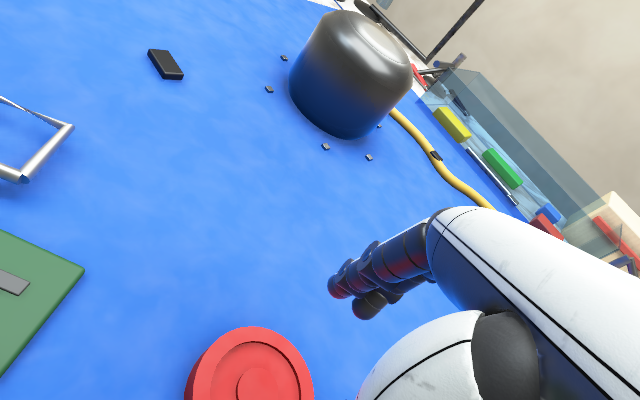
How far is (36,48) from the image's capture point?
0.414 m

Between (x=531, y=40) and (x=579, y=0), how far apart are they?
29.6cm

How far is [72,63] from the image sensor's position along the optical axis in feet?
1.409

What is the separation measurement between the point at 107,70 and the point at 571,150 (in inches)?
103.64

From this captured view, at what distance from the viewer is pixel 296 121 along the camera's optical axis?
2.035ft

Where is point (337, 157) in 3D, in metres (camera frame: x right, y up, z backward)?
(0.029, 0.071, -0.624)

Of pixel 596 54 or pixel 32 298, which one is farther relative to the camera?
pixel 596 54

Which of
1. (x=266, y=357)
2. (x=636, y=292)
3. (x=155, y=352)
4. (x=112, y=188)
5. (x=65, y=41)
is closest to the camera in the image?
(x=636, y=292)

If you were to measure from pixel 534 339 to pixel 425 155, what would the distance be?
77.9cm

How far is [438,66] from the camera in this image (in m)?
1.066

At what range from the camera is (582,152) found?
2.309m

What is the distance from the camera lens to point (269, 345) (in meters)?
0.333

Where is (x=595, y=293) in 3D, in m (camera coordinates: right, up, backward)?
(0.061, -0.021, -0.083)

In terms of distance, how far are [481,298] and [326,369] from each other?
0.991 feet

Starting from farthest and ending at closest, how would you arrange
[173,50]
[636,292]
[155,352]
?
[173,50] > [155,352] > [636,292]

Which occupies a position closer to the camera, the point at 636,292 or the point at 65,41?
the point at 636,292

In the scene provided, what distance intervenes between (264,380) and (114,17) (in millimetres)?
514

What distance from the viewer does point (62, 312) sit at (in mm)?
280

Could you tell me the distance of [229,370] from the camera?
30.3cm

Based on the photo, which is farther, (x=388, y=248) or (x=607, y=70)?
(x=607, y=70)

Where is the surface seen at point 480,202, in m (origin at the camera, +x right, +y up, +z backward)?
(0.350, -0.005, -0.818)

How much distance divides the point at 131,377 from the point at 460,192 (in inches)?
28.08

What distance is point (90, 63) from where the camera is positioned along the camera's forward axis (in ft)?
1.459
